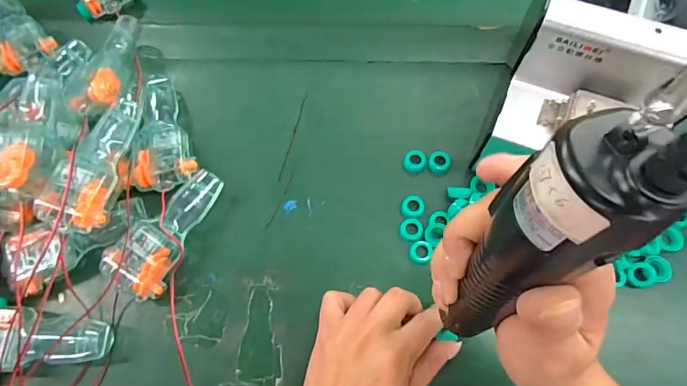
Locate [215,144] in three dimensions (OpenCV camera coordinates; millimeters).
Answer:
(-131, -50, 423)

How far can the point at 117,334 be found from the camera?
35.7cm

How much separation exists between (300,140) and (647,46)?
0.941 feet

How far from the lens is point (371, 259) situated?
0.375 metres

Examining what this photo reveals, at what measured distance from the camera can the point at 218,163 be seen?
1.352 feet

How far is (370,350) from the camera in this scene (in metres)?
0.284

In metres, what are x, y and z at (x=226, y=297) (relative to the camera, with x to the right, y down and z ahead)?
(-0.103, 0.092, 0.364)

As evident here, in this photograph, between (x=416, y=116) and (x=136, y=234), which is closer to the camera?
(x=136, y=234)

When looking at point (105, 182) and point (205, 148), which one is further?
point (205, 148)

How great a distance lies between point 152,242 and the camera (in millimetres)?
361

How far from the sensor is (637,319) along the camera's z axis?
349 mm

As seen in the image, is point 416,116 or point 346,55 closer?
point 416,116

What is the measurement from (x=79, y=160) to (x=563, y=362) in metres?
0.386

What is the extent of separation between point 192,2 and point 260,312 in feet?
3.157

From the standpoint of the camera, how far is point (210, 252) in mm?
381

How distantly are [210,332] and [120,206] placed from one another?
14.1 centimetres

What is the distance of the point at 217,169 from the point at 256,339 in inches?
6.53

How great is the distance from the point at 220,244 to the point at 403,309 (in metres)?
0.180

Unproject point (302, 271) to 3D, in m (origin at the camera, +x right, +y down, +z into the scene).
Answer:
(-0.037, 0.070, 0.370)

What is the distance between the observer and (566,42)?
0.285 meters

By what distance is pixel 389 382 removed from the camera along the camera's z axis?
0.918ft
